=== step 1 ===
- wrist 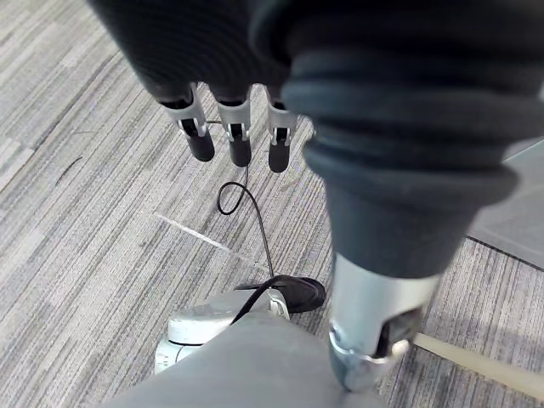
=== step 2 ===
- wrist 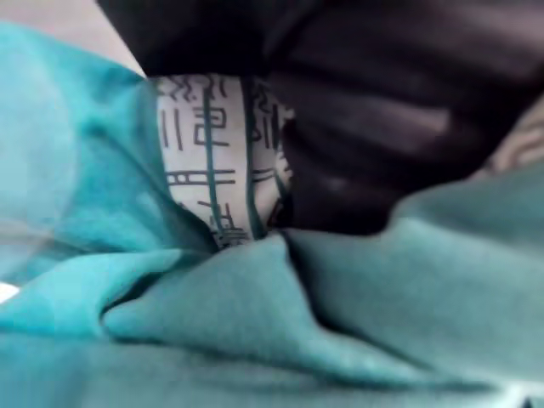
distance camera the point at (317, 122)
About 6.2 centimeters.
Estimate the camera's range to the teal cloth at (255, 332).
About 5.8 centimeters.
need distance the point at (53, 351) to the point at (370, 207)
About 8.7 centimeters.
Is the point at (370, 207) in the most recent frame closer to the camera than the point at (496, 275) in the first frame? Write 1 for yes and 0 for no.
1
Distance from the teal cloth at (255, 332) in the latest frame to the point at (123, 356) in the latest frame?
About 3.3 centimeters.
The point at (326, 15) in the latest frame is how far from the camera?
About 5.3 centimeters.
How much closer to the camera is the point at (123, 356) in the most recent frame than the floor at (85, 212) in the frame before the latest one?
49.8 centimeters.
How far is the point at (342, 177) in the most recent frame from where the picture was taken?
About 6.3 centimeters.
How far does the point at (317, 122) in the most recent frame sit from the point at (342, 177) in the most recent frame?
About 1.5 centimeters.
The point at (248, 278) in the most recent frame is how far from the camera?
About 5.9 centimeters.
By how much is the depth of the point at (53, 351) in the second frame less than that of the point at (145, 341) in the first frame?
43.1 centimeters.
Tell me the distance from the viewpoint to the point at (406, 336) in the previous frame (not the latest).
About 7.6 centimeters.
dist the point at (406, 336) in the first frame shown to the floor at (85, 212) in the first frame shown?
About 66.5 centimeters.
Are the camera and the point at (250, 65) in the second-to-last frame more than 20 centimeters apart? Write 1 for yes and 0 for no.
0
